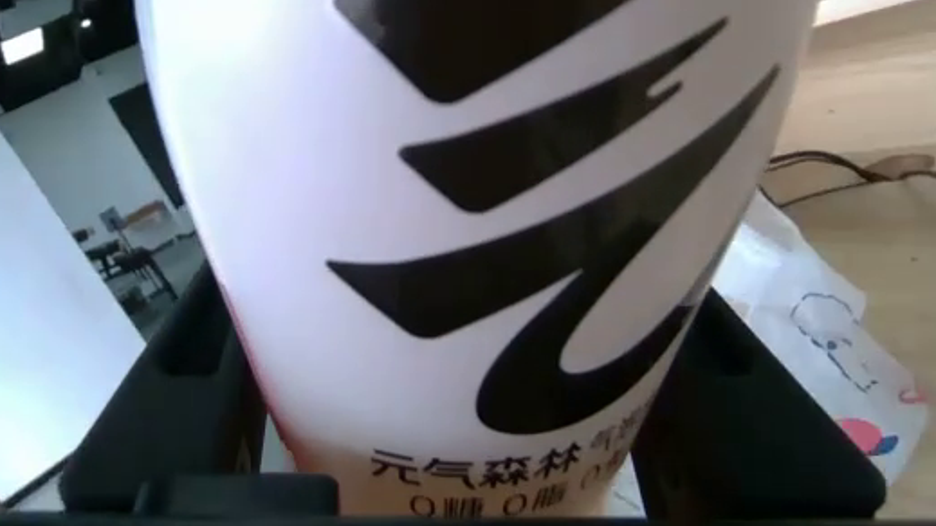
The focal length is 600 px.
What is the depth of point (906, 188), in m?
0.484
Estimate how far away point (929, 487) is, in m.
0.276
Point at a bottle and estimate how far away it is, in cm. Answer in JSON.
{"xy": [473, 76], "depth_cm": 4.6}
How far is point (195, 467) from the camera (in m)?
0.069
